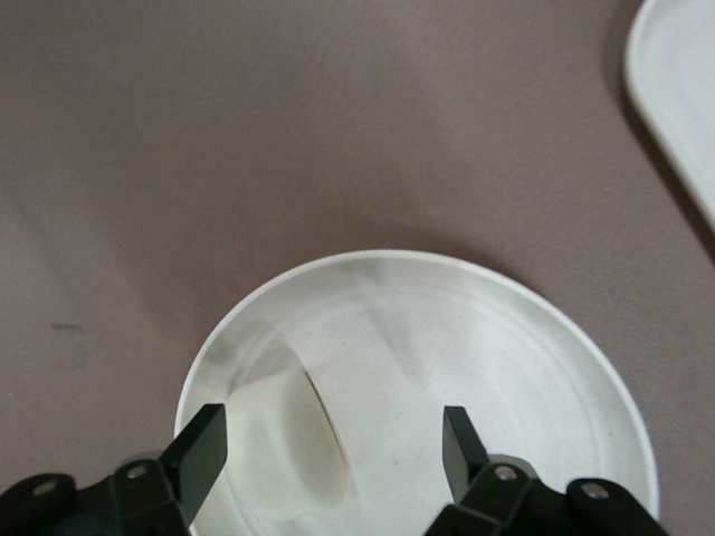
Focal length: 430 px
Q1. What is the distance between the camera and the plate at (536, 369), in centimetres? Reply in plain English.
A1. Seen from the camera, the plate at (536, 369) lies at a depth of 17.8 cm.

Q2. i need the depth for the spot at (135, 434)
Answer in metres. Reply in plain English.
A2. The z-distance from the camera to the spot at (135, 434) is 0.230 m.

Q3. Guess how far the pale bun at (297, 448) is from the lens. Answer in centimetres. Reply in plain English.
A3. In this image, the depth of the pale bun at (297, 448) is roughly 19.5 cm.

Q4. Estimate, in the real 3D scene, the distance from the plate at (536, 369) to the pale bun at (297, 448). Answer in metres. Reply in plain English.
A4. The plate at (536, 369) and the pale bun at (297, 448) sit about 0.110 m from each other.

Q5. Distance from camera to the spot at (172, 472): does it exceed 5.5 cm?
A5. yep

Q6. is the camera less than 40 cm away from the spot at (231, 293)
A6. yep

